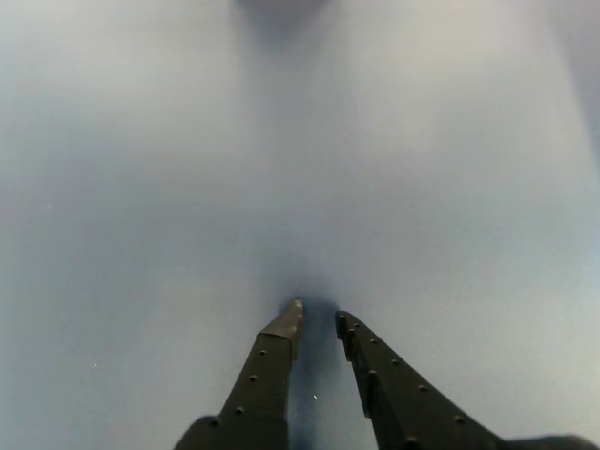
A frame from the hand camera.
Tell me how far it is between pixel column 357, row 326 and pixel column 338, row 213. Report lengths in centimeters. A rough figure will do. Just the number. 6
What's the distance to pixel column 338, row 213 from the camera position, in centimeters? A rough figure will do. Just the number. 13
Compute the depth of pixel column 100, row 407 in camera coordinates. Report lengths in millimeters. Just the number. 121
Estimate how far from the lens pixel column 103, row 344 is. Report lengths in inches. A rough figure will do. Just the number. 5
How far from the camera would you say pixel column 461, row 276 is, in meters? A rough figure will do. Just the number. 0.13
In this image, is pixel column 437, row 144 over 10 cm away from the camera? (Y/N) Y
